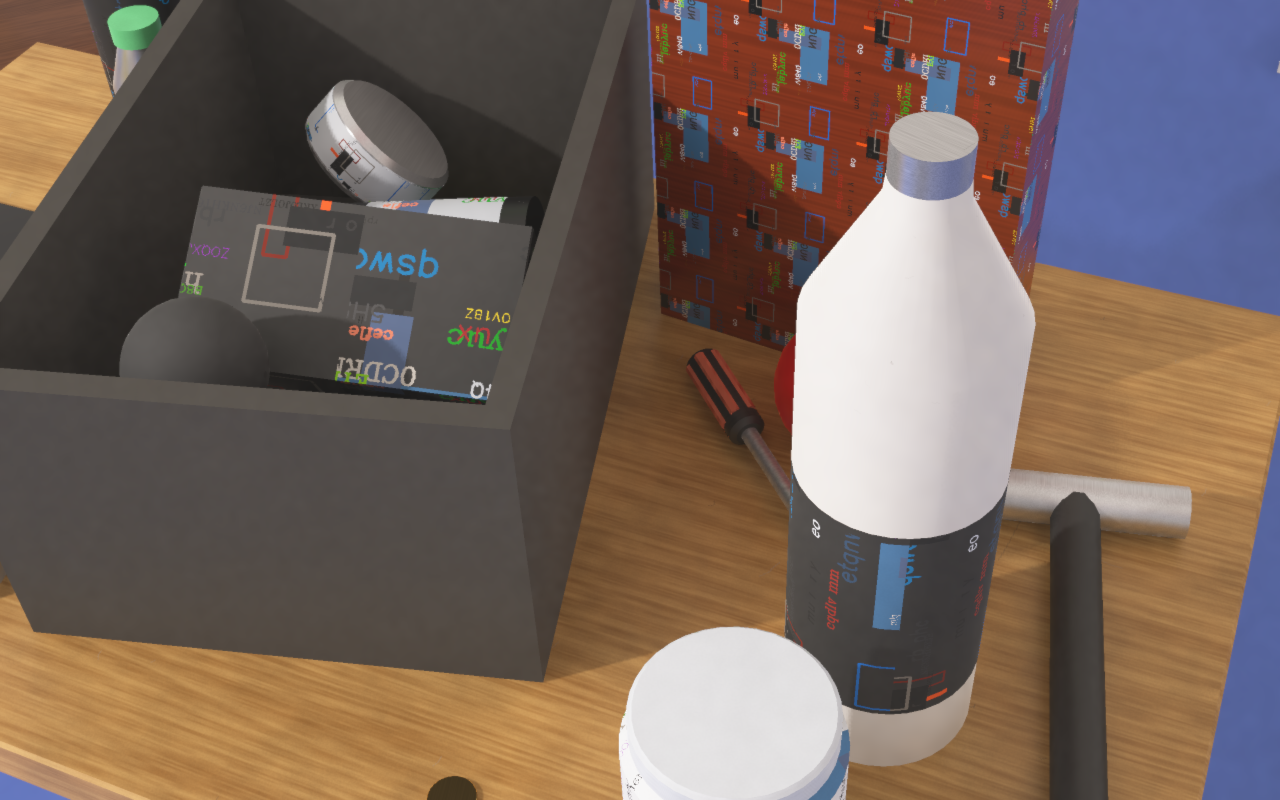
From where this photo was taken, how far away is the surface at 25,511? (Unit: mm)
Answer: Roughly 737 mm from the viewpoint.
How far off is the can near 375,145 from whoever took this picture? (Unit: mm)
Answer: It's roughly 913 mm from the lens.
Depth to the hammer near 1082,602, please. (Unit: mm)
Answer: 760 mm.
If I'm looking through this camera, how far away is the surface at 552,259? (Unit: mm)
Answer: 732 mm.
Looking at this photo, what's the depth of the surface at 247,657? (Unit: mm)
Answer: Close to 787 mm.
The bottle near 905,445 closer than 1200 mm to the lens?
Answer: yes
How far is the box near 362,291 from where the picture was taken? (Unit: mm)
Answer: Around 778 mm.
